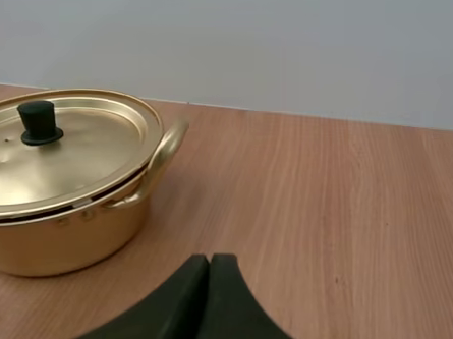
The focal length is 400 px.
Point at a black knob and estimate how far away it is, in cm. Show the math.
Pixel: (38, 113)
Edges: (37, 101), (43, 143)
Apparent size = √((43 - 37)² + (143 - 101)²) = 42 px
Physical size ≈ 2.9 cm
Depth = focal length · physical size / apparent size = 400 · 2.9 / 42 = 27.6 cm
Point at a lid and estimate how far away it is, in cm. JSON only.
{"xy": [34, 154], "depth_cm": 26.4}
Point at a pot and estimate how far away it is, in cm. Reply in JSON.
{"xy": [45, 177], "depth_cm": 24.8}
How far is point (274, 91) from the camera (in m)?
0.48
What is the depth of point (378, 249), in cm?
30.4
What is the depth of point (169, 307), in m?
0.08
